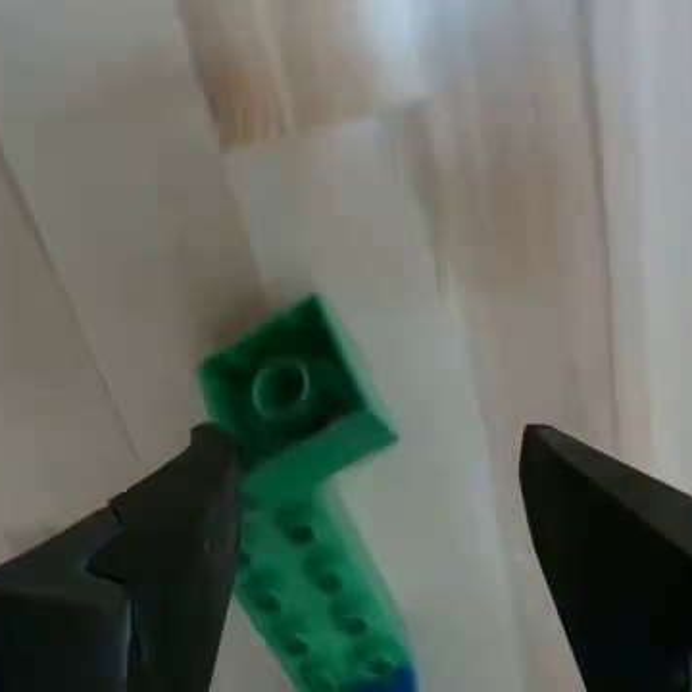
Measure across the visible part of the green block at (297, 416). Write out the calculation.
Real span: about 3.5 cm
Endpoints: (253, 332), (328, 475)
Span in the image = sqrt((328 - 253)^2 + (475 - 332)^2) = 161 px
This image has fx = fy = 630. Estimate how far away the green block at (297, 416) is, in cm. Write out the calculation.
Distance from the camera = focal length * real span / span in the image = 630 * 3.5 / 161 = 13.7 cm
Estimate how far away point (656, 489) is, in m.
0.079
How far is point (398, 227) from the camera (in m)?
0.140
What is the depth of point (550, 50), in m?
0.127
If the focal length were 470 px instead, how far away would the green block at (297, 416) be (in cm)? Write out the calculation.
Distance from the camera = focal length * real span / span in the image = 470 * 3.5 / 161 = 10.2 cm
